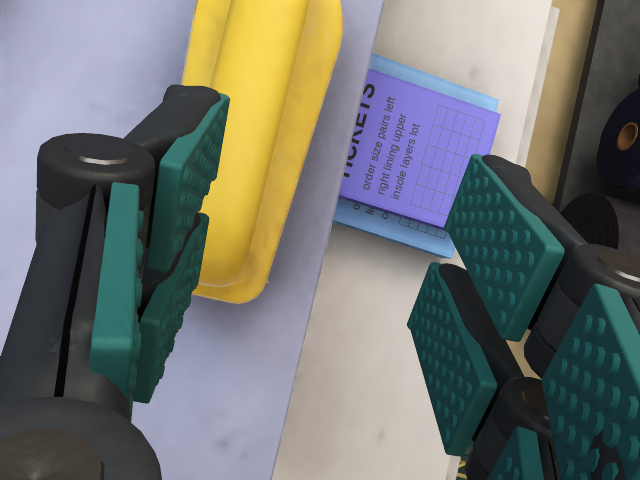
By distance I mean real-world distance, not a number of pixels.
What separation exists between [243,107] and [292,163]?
5.4cm

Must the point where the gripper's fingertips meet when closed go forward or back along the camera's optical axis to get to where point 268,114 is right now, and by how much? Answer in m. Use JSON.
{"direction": "forward", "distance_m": 0.066}

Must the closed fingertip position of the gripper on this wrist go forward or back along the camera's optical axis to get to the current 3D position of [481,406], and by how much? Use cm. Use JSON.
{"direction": "back", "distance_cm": 1.7}

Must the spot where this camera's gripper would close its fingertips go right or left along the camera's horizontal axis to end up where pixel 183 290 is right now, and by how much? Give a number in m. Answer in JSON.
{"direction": "left", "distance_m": 0.031}

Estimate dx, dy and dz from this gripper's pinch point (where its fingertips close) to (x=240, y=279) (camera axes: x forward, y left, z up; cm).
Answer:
(11.0, 3.5, -1.4)

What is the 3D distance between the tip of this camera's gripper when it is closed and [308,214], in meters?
0.151

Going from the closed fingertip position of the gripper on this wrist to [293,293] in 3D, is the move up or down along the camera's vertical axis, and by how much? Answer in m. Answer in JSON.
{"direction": "down", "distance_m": 0.023}

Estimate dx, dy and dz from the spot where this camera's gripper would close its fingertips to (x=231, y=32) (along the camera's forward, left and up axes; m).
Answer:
(0.065, 0.032, 0.072)

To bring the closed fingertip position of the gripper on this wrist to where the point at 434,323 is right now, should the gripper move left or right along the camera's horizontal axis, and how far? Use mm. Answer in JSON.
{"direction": "right", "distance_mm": 25}

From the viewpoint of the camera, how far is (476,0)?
1.559 feet

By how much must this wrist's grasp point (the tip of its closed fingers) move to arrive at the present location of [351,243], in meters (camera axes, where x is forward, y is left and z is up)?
(0.328, -0.023, 0.000)

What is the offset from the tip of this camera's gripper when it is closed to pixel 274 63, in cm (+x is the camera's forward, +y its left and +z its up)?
(6.5, 1.7, 6.2)

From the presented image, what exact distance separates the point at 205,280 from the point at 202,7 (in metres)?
0.115

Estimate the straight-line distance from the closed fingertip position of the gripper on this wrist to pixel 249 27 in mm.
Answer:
101

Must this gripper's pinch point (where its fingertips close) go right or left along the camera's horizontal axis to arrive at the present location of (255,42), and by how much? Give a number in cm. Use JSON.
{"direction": "left", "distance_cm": 2.3}

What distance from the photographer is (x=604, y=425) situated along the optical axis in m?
0.070

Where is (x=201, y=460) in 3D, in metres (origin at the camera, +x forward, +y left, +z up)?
(0.271, 0.055, -0.103)

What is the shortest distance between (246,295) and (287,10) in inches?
4.37

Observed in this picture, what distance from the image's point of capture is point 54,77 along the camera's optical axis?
26.3cm

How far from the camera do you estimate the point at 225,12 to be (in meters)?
0.239
